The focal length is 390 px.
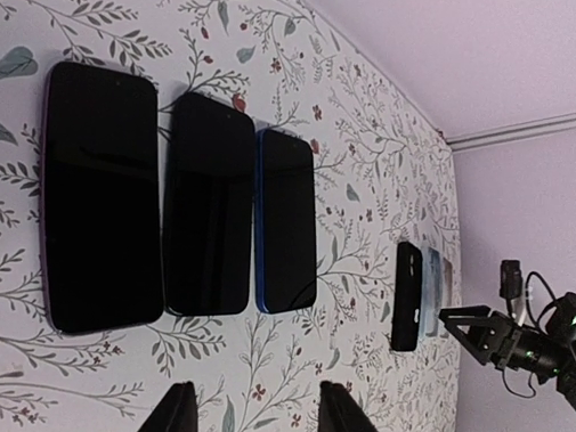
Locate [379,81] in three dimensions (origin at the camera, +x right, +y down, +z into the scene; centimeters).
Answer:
(13.8, -19.8, 54.5)

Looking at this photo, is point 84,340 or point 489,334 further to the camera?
point 489,334

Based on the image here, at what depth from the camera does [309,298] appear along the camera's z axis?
33.1 centimetres

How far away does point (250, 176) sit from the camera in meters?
0.28

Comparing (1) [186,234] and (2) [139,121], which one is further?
(1) [186,234]

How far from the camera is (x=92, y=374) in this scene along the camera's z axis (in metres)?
0.18

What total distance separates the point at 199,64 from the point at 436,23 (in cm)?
36.4

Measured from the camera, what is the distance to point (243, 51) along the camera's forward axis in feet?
1.00

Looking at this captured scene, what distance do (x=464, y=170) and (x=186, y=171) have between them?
0.84 meters

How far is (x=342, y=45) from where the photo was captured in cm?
46.4

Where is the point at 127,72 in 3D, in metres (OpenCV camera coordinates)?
(-0.099, -0.089, 0.216)

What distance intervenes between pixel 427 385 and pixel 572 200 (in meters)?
0.54

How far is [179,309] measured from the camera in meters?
0.22

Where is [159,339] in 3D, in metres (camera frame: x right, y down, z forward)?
(-0.076, 0.075, 0.217)

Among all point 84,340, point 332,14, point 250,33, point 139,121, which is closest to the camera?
point 84,340

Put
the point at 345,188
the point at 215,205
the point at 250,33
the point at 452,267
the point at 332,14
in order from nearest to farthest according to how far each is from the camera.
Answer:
the point at 215,205
the point at 250,33
the point at 345,188
the point at 332,14
the point at 452,267

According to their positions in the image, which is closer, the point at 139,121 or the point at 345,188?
the point at 139,121

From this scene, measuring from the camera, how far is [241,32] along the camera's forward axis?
30.8 cm

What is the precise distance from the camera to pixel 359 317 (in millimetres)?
416

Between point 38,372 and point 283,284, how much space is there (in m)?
0.19

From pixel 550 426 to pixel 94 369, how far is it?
0.95 meters

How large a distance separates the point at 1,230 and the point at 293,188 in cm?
22.6

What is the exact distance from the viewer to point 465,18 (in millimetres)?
444
